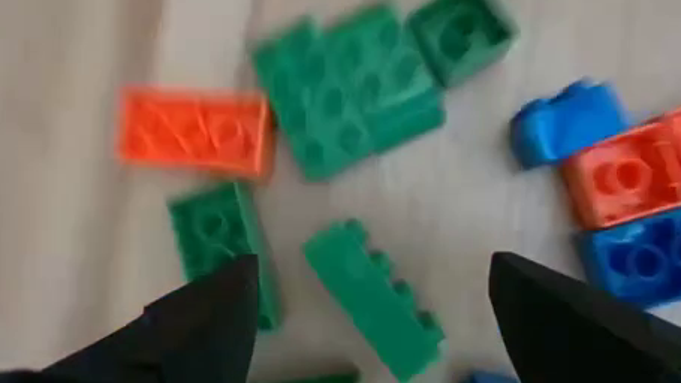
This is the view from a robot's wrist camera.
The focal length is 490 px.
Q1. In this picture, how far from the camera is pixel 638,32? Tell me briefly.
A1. Estimated at 209 millimetres.

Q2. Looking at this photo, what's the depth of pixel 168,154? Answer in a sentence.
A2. The depth is 202 millimetres.

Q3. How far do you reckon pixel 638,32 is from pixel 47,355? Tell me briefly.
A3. About 306 millimetres apart.

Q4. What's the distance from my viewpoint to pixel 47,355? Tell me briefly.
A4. About 225 millimetres from the camera.

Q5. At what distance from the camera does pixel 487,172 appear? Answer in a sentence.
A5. Pixel 487,172 sits about 211 millimetres away.

